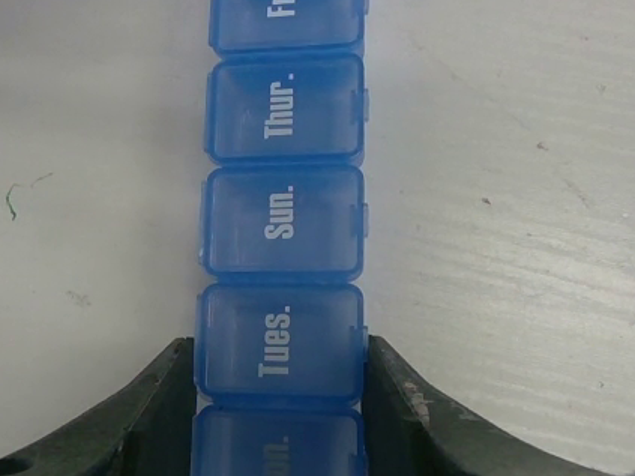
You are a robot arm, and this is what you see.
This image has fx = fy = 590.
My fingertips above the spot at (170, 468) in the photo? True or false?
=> True
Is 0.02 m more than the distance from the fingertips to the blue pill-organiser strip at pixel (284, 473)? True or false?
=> False
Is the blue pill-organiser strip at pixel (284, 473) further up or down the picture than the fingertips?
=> Down
